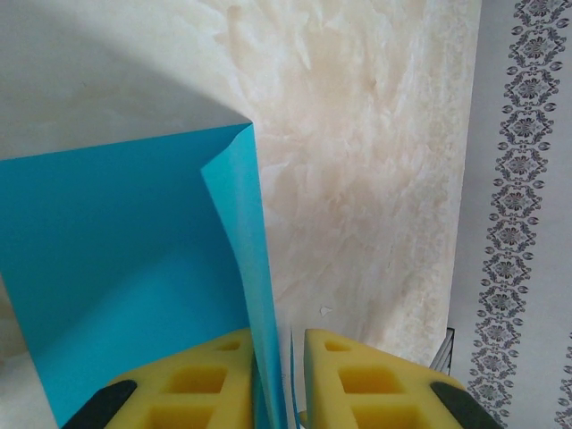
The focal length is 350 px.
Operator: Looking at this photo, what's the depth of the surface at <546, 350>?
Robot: It's 0.577 m away.
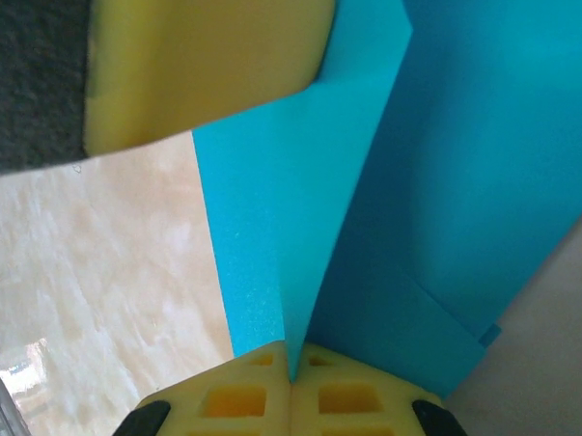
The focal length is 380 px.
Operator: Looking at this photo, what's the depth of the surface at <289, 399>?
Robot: It's 0.066 m away.
